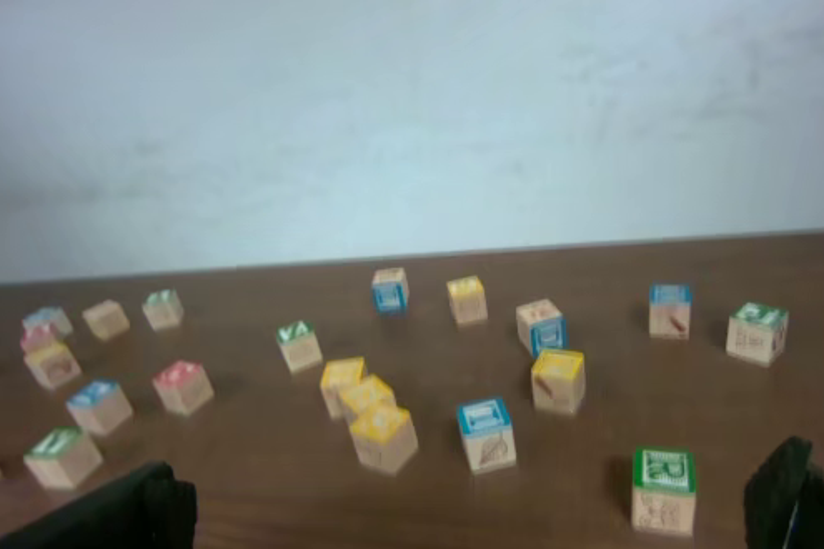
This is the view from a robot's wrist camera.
Question: Could a parallel gripper set to 59 mm close around the partly cropped yellow block at (558, 371)?
a) Yes
b) No
Answer: a) Yes

Question: From where this photo was taken, how far away is the cube at (758, 325)?
a) 668 mm
b) 1134 mm
c) 232 mm
d) 394 mm
Answer: d) 394 mm

